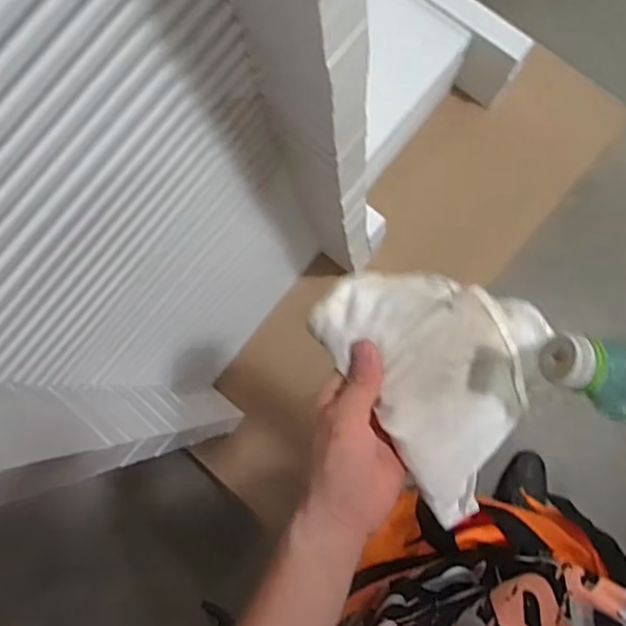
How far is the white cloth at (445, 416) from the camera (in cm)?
43.6
